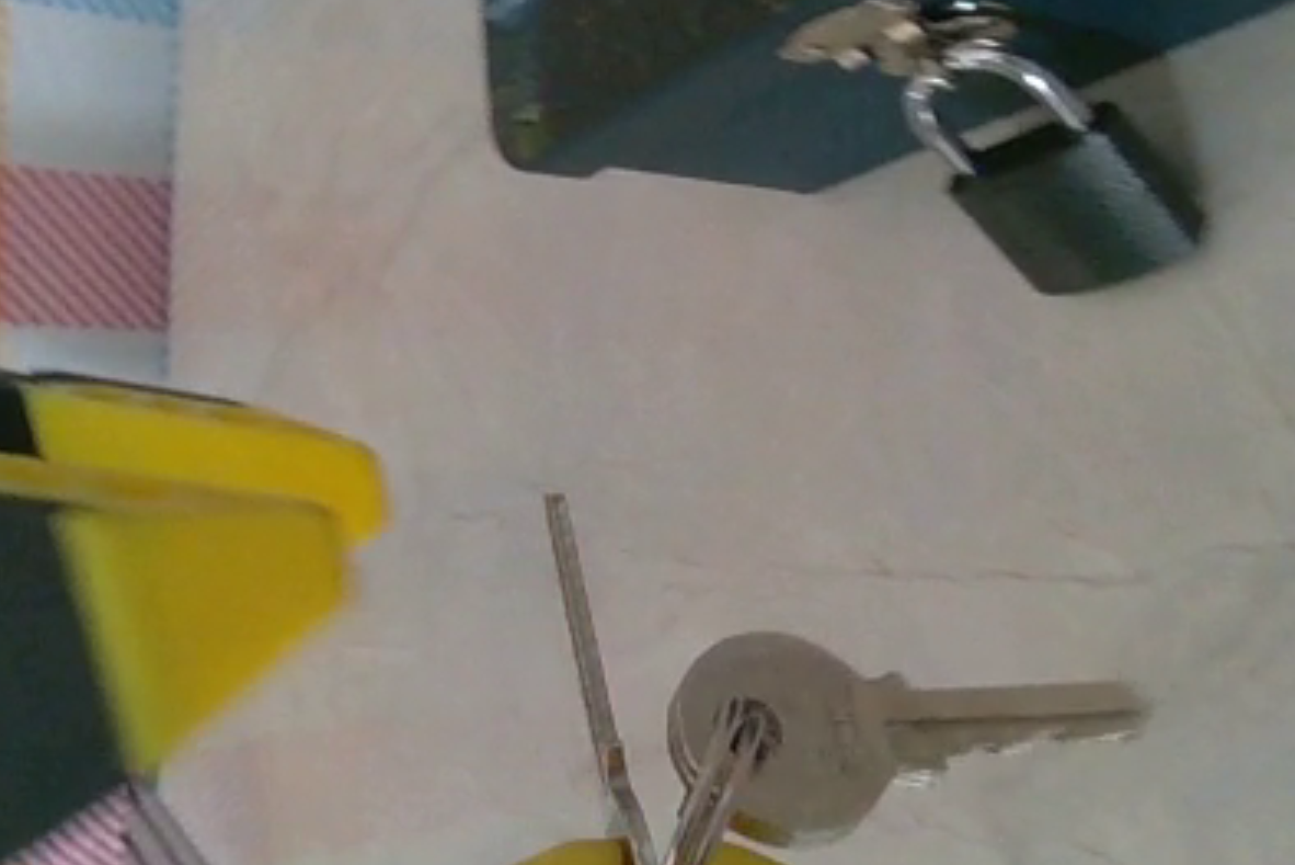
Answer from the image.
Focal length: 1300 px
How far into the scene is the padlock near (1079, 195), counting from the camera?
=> Depth: 20.2 centimetres.
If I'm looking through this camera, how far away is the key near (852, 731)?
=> The depth is 10.0 centimetres.
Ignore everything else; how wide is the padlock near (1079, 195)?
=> That'd be about 2.9 centimetres.
